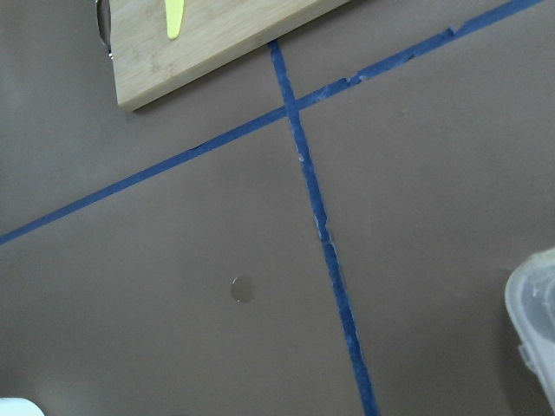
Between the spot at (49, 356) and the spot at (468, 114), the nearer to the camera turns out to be the spot at (468, 114).
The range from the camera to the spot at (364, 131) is 304 millimetres.
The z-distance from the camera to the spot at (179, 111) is 383 millimetres.
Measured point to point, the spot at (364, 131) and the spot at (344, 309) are 134 millimetres apart.
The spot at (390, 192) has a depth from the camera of 290 millimetres.
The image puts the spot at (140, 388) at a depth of 357 millimetres.
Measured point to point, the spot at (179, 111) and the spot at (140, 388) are 256 millimetres apart.
